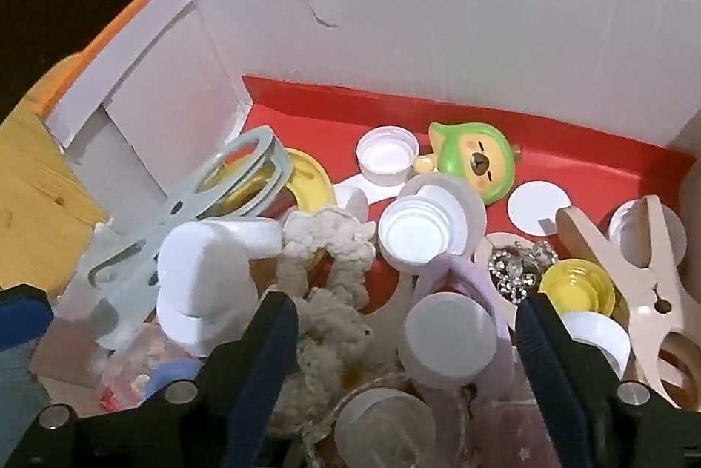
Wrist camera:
* **estimated width of the white cap located at (450, 340):** 1.2 in
* **real distance the white cap located at (450, 340) to the cardboard box located at (573, 45):** 5.1 in
* **camera-nearest of the white cap located at (450, 340) and the cardboard box located at (573, 45):** The white cap
